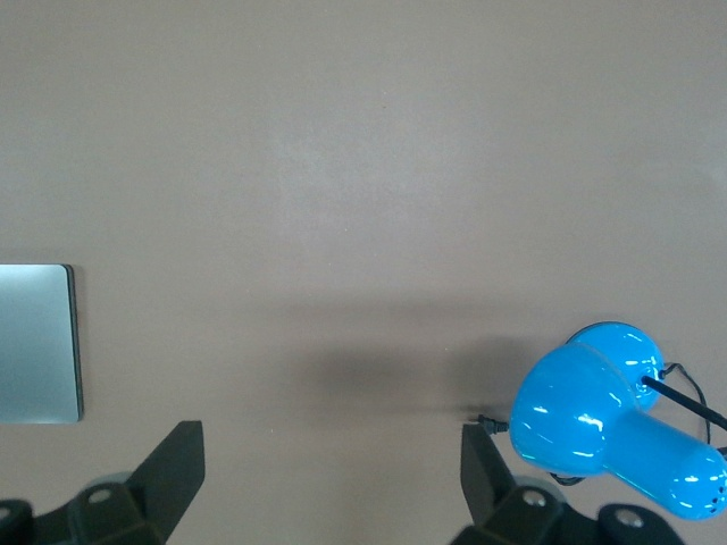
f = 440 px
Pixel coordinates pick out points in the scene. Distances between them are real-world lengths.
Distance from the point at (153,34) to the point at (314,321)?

That's roughly 40.4 cm.

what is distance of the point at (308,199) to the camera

Estimated at 55.1 cm.

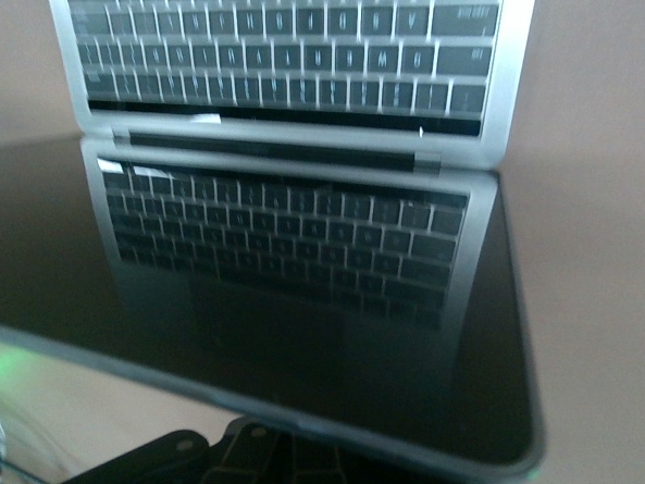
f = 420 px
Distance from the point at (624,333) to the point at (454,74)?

That's roughly 18.4 cm.

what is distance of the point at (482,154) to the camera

Estimated at 22.8 cm.

